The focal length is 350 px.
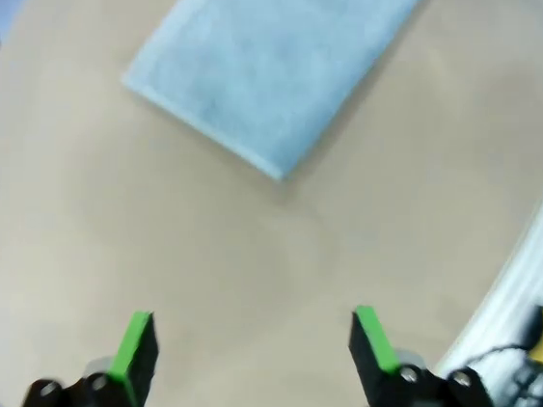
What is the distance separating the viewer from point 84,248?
298mm

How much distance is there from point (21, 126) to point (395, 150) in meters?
0.364

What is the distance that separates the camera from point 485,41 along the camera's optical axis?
26.5 centimetres

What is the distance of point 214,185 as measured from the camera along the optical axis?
0.288 metres

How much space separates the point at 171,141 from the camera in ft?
0.940

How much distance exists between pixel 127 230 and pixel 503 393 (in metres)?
0.608

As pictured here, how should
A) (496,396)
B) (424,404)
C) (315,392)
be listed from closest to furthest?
(424,404) < (315,392) < (496,396)

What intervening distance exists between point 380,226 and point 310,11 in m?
0.194

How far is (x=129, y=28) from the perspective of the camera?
280 millimetres

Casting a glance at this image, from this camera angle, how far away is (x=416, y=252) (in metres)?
0.285

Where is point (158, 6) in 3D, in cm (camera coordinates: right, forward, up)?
(-10.2, 27.7, 18.4)

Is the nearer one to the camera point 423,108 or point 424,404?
point 424,404

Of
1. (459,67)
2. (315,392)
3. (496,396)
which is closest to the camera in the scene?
(459,67)

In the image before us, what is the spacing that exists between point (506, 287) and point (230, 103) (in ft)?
1.459

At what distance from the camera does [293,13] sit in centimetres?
27.2

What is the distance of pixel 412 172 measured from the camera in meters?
0.279

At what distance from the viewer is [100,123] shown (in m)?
0.288

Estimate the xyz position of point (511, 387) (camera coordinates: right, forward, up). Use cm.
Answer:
(40.7, 42.6, -29.8)

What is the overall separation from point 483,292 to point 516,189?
10.3 centimetres

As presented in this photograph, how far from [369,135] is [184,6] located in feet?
0.656

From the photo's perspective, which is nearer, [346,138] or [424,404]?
[424,404]

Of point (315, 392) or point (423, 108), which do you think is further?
point (315, 392)

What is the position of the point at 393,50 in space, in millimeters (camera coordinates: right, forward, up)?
(107, 272, 133)
